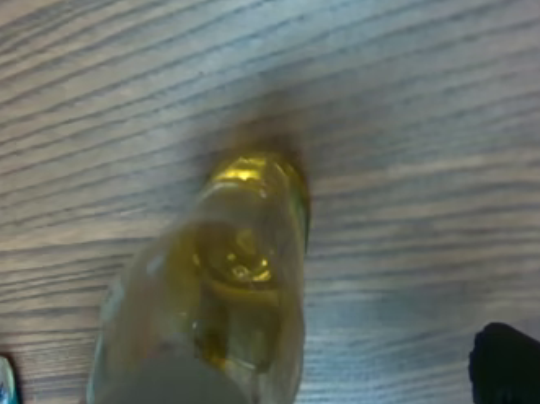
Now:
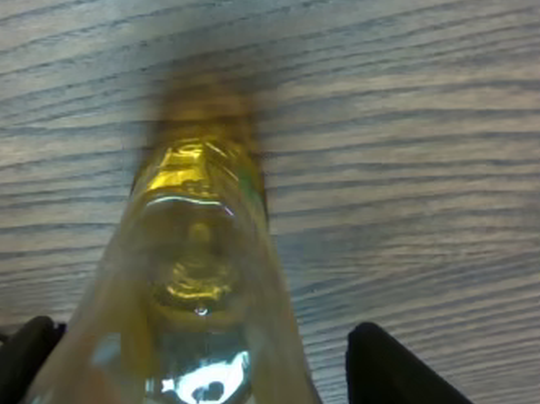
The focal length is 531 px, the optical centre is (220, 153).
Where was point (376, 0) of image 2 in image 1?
[465, 94]
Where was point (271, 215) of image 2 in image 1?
[384, 273]
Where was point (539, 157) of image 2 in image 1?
out of view
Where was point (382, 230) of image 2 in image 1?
[484, 286]
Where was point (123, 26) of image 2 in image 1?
[259, 125]
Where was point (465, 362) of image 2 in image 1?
out of view
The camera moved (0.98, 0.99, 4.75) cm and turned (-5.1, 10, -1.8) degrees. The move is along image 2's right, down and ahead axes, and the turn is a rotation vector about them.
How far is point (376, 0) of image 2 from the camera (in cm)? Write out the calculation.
In image 1: (465, 94)
Lens distortion: small
With the camera's turn undone = (465, 94) rotated by (5.1, -10, 1.8) degrees = (365, 57)
Shift in y = 57 - 0 = 57 px
Pixels from centre = 57 - 153 = -96 px
Depth = (focal length * move down - pixels from centre * move ahead) / shift = (531 * 0.99 - (-96) * 4.75) / 57 = (525.69 - (-456)) / 57 = 981.69 / 57 = 17.2 cm
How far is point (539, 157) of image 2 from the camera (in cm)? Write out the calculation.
In image 1: out of view, so can't triangulate
Depth ~ 18.2 cm
